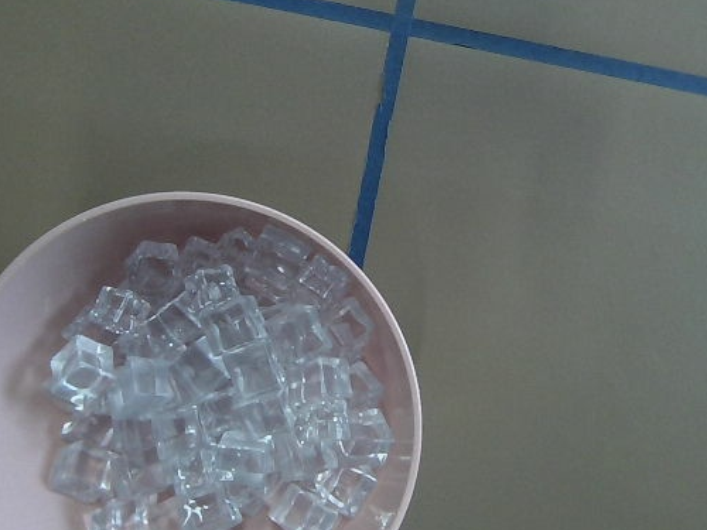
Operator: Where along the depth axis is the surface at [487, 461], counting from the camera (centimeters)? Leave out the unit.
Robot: 37.3
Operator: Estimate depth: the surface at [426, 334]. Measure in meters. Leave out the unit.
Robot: 0.372
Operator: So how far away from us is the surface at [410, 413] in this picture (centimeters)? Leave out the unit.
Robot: 28.6
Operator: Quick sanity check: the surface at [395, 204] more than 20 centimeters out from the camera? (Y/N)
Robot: Y
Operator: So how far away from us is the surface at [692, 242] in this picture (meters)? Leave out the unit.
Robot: 0.368
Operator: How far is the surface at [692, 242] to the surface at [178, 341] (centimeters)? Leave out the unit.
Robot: 28.7
